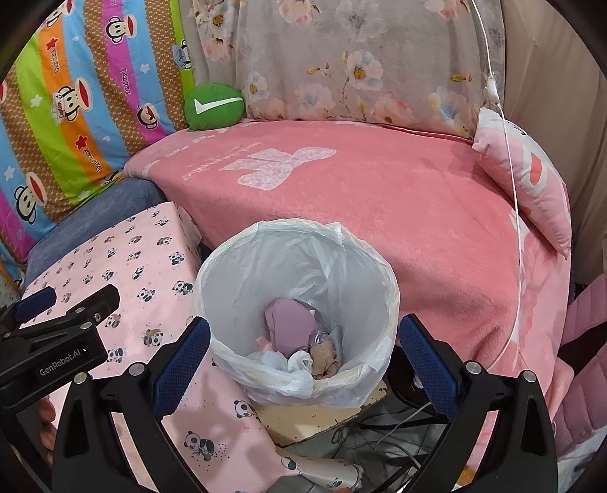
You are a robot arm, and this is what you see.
**Question:** Which one is more in the foreground, the spot at (366, 444) or the spot at (409, 304)?
**Answer:** the spot at (409, 304)

**Question:** What's the camera depth reading for the spot at (253, 169), in centimetres? A rough figure will do.
**Answer:** 52 cm

**Question:** Is the distance from the camera to the spot at (225, 98) greater than the distance to the spot at (186, 373)?
**Answer:** yes

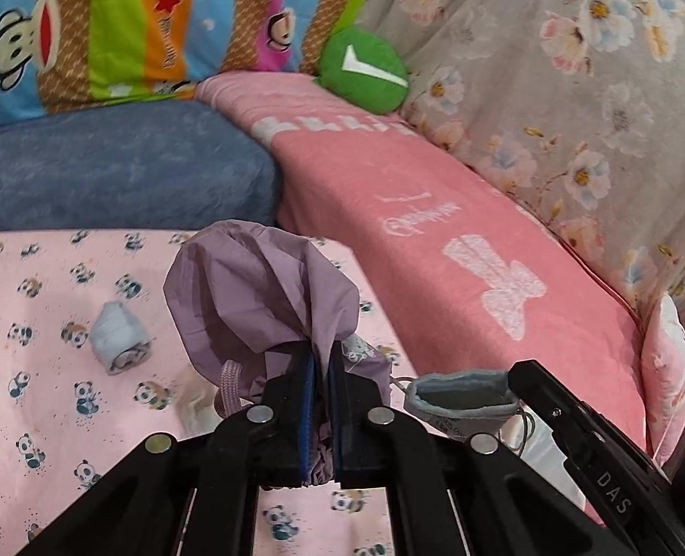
**Question:** Which one is more in the foreground, the spot at (277, 236) or the spot at (437, 241)?
**Answer:** the spot at (277, 236)

**Question:** What's the camera depth reading for the spot at (211, 112), in centimetres? A rough figure will do.
**Answer:** 76 cm

**Question:** Is the distance from the camera to the spot at (51, 356) greater than the distance to the spot at (602, 243)?
**Answer:** no

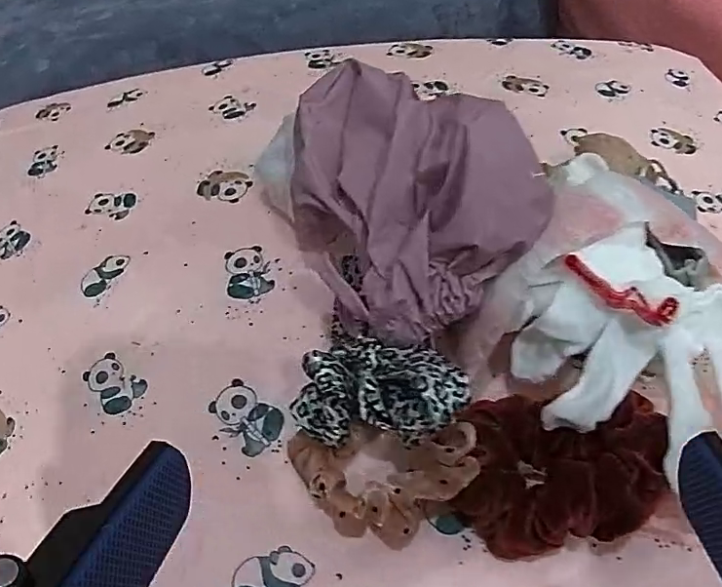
**Question:** Which one is more in the foreground, the spot at (223, 120) or the spot at (717, 491)?
**Answer:** the spot at (717, 491)

**Question:** What's the camera depth reading for the spot at (58, 498), in centimetres? A rough figure will do.
**Answer:** 23 cm

**Question:** Is the distance from the camera to the spot at (385, 143) greater than the distance to the spot at (712, 39)?
**Answer:** no

